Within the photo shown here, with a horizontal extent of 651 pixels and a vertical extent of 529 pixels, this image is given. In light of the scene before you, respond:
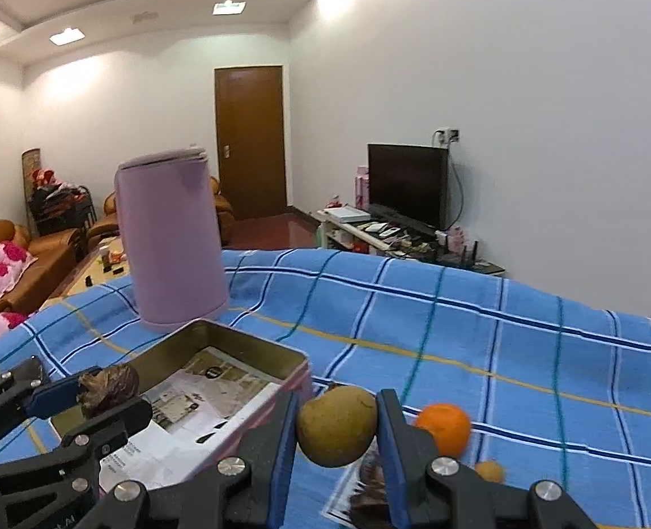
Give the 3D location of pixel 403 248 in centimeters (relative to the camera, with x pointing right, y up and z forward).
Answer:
(39.9, 8.9, 175.8)

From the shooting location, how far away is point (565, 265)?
1.210m

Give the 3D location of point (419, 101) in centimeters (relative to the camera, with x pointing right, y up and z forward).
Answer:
(56.8, 103.0, 194.4)

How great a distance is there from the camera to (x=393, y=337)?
1.242 feet

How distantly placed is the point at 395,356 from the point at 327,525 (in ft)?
0.672

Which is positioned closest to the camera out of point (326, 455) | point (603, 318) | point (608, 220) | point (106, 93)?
point (326, 455)

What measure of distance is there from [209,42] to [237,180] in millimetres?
1974

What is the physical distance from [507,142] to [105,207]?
12.922 feet

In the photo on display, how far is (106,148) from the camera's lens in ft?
11.604

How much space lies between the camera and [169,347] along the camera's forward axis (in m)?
0.324

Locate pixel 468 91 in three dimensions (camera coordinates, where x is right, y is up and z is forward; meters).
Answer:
(0.735, 0.934, 1.563)

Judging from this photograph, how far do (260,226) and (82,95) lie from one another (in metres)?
2.997

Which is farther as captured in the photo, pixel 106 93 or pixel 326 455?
pixel 106 93

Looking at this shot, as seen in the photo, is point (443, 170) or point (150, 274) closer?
point (150, 274)

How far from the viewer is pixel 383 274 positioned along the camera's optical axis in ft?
1.455

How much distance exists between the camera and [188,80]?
3.722 m

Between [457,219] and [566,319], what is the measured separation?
159.3 cm

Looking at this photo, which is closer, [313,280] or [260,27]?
[313,280]

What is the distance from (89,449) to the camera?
109mm

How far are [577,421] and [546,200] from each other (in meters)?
1.318

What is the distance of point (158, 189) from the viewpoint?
0.371 m

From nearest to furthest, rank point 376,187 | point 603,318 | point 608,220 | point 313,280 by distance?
point 603,318, point 313,280, point 608,220, point 376,187

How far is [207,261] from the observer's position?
435 millimetres
